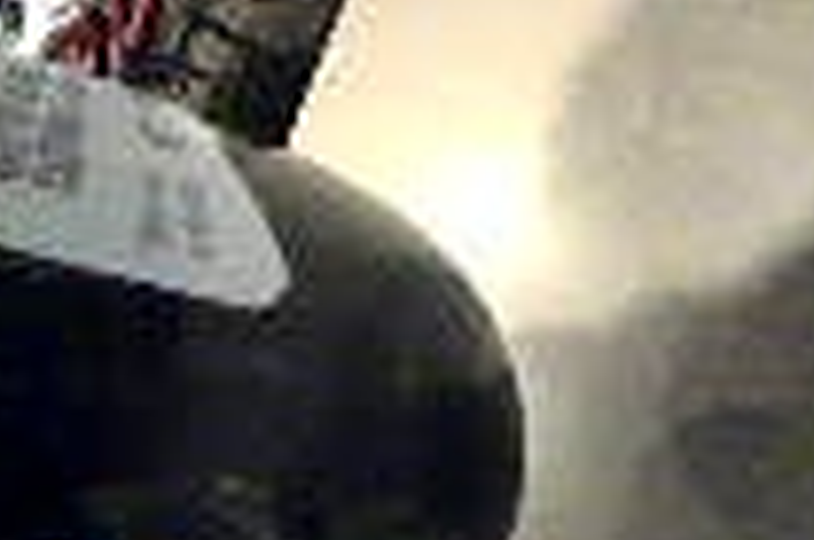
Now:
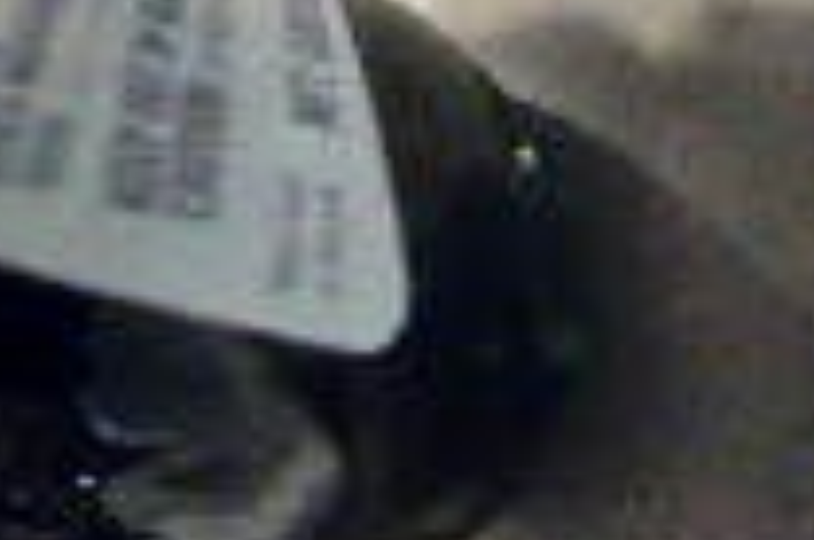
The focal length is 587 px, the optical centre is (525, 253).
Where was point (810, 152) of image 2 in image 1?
out of view
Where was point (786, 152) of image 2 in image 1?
out of view
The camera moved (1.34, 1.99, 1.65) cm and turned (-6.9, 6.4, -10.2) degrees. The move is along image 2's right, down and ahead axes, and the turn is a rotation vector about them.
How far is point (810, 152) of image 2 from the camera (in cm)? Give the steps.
Match in image 1: out of view, so can't triangulate
Depth: about 6.7 cm
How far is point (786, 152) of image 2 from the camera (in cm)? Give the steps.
Match in image 1: out of view, so can't triangulate
Depth: about 6.8 cm
